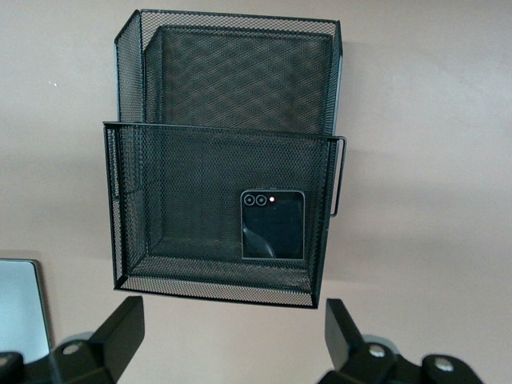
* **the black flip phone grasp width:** 2.7 in.
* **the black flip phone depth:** 13.6 in.
